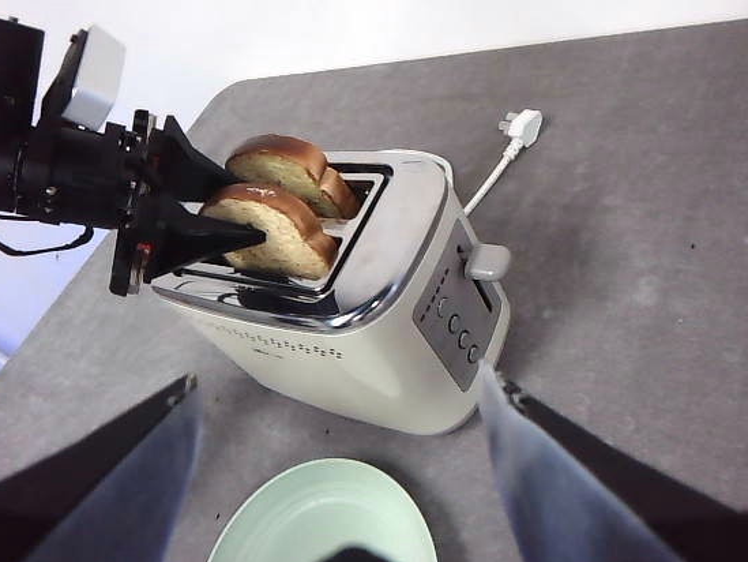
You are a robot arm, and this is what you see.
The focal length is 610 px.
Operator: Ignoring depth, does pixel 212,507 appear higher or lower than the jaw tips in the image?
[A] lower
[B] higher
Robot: A
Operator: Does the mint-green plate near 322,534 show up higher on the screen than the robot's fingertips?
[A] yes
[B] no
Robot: B
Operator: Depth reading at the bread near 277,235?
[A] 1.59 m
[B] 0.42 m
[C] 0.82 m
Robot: B
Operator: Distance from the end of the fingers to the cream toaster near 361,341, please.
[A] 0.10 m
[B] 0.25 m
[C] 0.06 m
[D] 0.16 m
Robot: B
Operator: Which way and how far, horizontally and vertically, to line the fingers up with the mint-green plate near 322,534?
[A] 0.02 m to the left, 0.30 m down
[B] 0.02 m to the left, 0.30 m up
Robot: A
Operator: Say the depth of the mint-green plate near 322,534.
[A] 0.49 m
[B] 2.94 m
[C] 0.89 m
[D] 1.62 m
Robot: A
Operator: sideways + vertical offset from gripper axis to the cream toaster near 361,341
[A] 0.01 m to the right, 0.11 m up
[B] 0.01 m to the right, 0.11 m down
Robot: B
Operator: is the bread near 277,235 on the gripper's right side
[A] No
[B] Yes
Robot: A
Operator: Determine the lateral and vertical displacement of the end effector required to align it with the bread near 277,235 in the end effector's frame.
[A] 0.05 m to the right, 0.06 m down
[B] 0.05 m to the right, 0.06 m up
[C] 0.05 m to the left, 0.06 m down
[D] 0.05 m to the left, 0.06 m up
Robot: C
